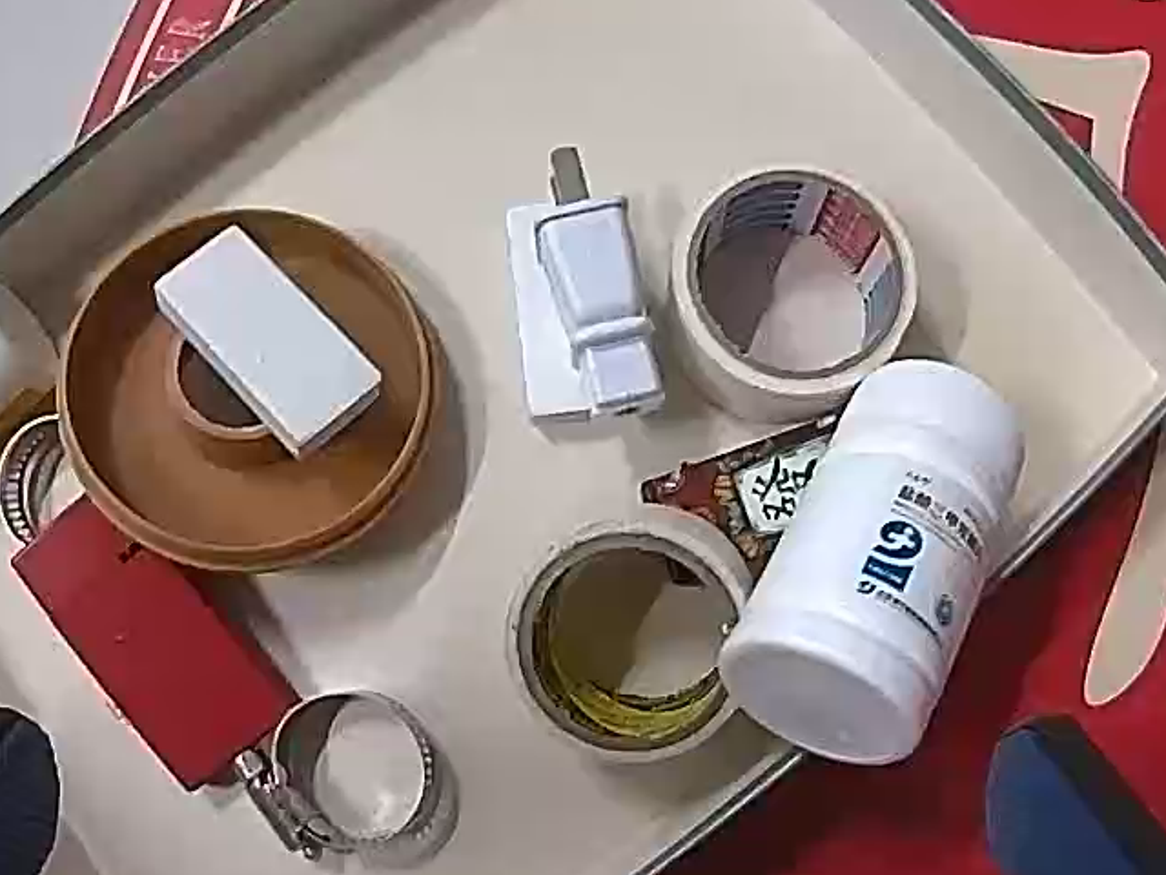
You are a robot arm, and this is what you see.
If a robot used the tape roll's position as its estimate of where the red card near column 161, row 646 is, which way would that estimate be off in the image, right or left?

Right.

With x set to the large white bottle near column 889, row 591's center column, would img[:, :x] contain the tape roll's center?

Yes.

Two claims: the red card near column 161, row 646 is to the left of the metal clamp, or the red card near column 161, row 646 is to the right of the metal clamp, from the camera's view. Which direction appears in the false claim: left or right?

Right.

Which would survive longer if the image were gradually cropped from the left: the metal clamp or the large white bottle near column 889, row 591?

The large white bottle.

